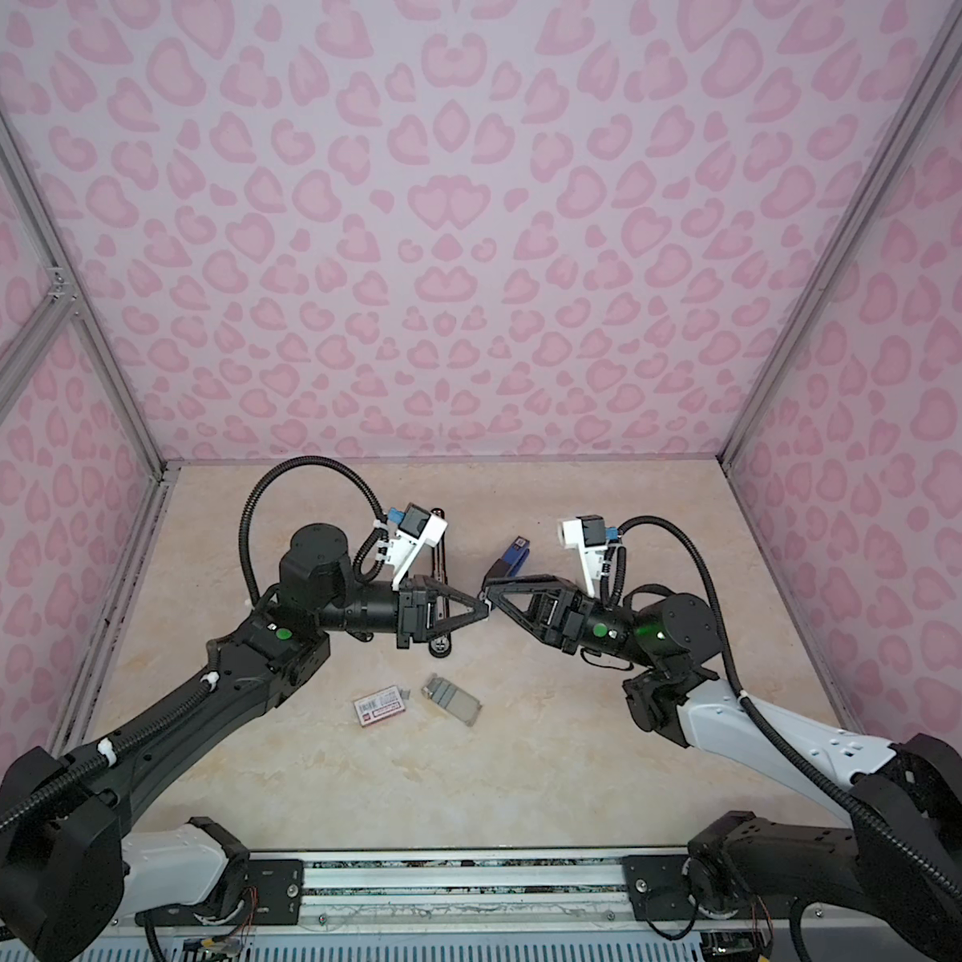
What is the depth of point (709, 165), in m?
0.85
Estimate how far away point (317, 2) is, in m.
0.72
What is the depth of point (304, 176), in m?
0.85
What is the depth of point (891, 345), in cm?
85.8
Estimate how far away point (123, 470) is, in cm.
115.6
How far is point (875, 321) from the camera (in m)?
0.88
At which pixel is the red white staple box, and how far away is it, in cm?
(387, 702), 89.3 cm
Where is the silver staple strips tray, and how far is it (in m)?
(446, 696), 0.912 m
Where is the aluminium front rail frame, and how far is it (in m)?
(553, 899), 0.748 m
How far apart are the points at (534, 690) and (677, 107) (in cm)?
84.0
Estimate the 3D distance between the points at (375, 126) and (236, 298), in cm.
34.3
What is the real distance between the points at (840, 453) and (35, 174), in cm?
128.2
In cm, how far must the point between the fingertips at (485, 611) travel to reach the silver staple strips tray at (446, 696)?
30.3
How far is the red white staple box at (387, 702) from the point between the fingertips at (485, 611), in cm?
31.2
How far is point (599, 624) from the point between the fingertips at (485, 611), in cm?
12.3
